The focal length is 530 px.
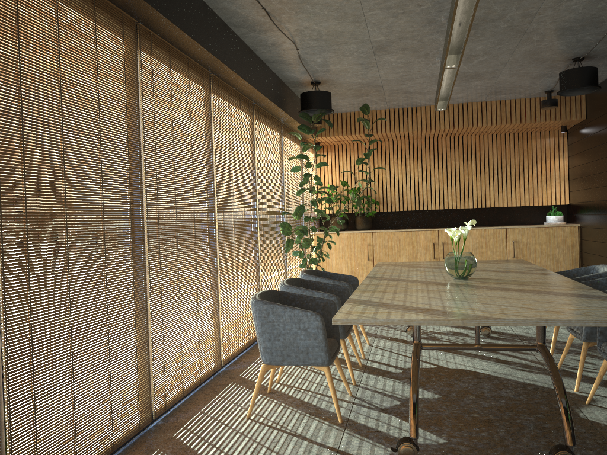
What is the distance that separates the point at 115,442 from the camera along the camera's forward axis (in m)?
3.51

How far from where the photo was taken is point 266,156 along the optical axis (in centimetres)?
733

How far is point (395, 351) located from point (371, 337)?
736 mm

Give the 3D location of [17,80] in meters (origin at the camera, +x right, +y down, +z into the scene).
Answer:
(-1.49, -0.77, 2.74)

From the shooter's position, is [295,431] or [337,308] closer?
[295,431]

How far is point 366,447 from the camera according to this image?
3.49 m

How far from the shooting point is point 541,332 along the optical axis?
357cm

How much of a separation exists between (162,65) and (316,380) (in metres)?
3.15

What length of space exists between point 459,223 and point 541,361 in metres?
5.54

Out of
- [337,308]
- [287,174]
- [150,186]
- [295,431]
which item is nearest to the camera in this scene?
[295,431]

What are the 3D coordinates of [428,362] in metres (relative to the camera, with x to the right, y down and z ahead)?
(1.30, 1.40, 5.47)

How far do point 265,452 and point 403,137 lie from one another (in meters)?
7.79

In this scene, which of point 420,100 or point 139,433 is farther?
point 420,100

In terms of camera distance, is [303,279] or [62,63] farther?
[303,279]

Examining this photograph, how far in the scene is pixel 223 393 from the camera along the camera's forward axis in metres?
4.70

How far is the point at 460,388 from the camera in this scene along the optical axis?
461 centimetres

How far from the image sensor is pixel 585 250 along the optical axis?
30.1 feet

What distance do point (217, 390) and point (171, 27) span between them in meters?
3.14

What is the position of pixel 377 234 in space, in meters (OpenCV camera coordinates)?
(1.43, 0.13, 10.20)

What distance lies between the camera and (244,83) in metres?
5.85

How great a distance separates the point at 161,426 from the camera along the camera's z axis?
3.99 metres

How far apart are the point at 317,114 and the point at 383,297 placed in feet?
13.7

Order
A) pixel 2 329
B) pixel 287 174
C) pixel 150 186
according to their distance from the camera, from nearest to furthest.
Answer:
pixel 2 329
pixel 150 186
pixel 287 174
